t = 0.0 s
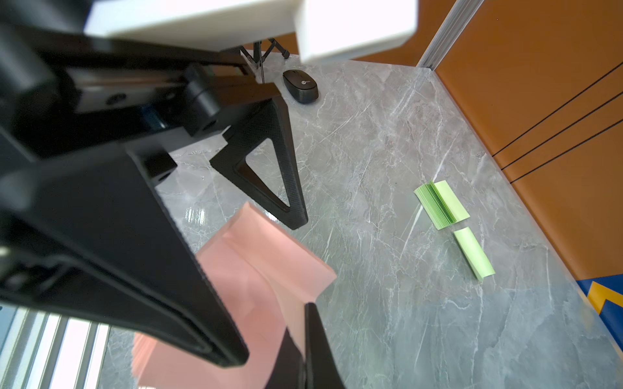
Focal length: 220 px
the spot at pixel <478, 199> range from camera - 44 centimetres
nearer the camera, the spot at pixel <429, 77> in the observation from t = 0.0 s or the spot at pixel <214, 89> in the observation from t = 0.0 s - the spot at pixel <214, 89> in the observation from t = 0.0 s
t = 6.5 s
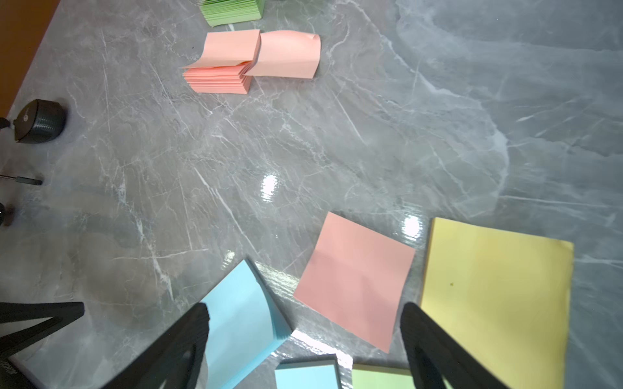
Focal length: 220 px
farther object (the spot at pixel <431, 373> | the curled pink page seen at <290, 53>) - the curled pink page seen at <290, 53>
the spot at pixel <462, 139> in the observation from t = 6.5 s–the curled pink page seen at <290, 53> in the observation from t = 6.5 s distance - 20 centimetres
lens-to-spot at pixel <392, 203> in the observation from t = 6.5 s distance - 19 centimetres
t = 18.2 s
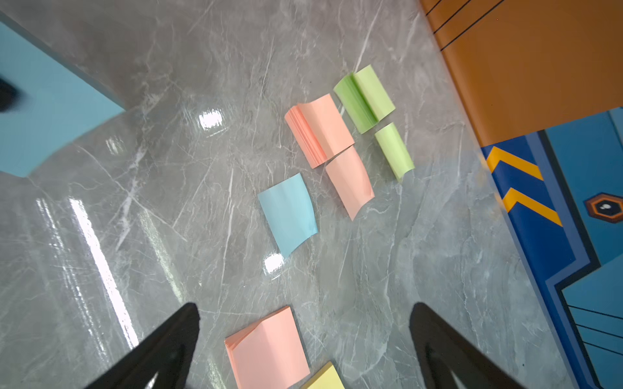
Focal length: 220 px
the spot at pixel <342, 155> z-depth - 32 centimetres
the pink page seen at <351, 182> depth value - 31 centimetres
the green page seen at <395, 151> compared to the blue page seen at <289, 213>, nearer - the blue page
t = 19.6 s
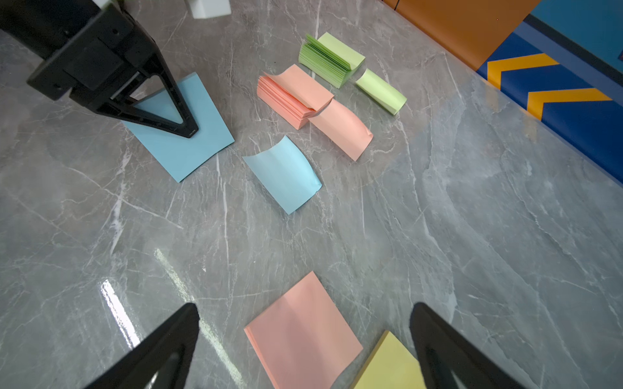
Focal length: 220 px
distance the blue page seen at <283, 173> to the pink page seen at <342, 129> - 10 centimetres
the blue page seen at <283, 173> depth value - 25 centimetres
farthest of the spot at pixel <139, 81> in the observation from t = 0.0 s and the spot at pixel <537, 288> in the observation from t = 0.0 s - the spot at pixel <537, 288> in the observation from t = 0.0 s
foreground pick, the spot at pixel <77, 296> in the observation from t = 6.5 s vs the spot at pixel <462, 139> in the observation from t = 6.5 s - the spot at pixel <462, 139> in the observation from t = 6.5 s
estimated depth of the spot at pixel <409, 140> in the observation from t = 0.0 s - 48 centimetres
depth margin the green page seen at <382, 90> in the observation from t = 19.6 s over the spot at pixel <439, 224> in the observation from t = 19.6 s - 5 centimetres
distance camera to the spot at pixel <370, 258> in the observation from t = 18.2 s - 31 centimetres
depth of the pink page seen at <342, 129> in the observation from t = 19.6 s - 30 centimetres
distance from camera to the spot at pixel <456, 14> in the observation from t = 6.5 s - 21 centimetres
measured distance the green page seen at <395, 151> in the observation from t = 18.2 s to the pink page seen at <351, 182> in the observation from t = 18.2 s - 9 centimetres
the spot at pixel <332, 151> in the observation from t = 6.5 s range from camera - 22 centimetres
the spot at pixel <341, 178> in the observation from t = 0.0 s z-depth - 39 centimetres
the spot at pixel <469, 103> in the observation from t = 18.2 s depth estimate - 44 centimetres
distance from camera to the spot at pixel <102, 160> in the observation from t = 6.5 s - 30 centimetres
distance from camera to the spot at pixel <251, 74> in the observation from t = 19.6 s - 31 centimetres
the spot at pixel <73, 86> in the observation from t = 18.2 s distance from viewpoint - 12 centimetres
